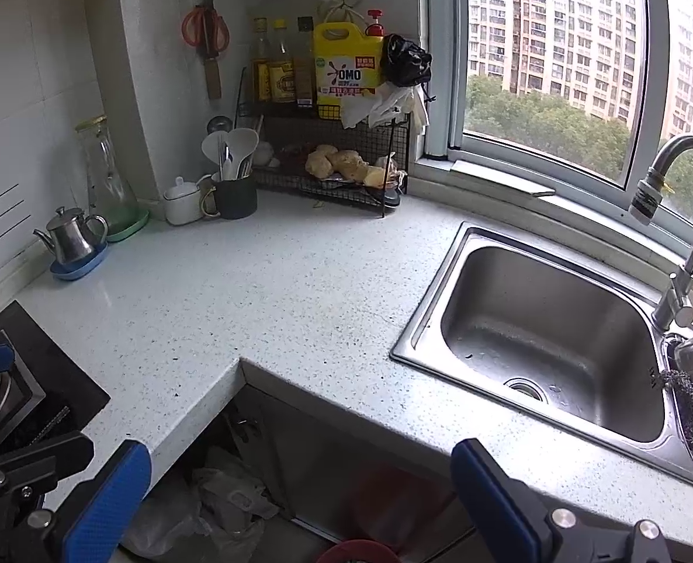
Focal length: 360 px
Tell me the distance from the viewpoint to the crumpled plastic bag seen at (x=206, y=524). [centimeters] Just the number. 52.7
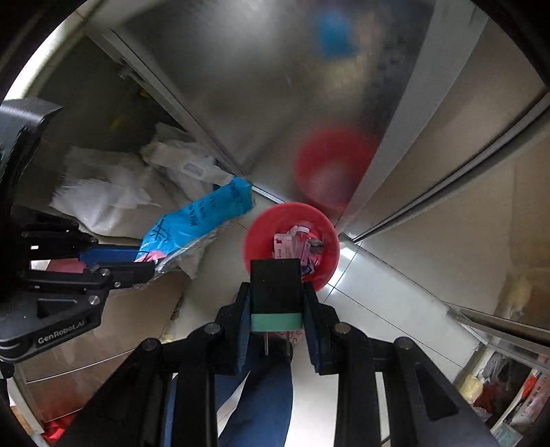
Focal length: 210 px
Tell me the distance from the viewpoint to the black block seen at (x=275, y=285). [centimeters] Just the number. 10.1
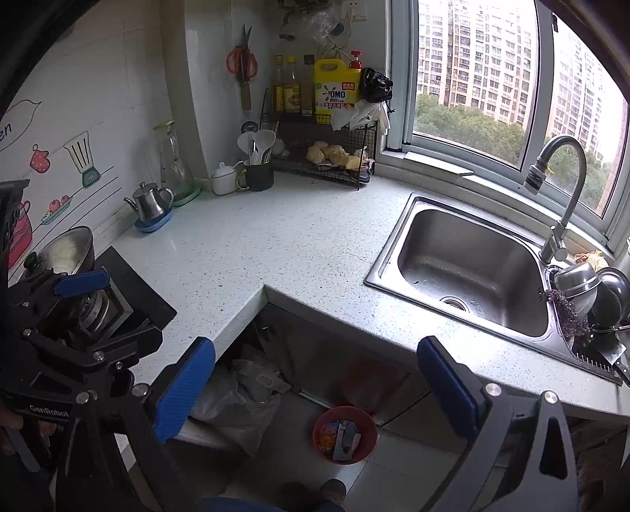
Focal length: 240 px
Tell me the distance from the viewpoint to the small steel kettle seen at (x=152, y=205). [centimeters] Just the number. 53.6
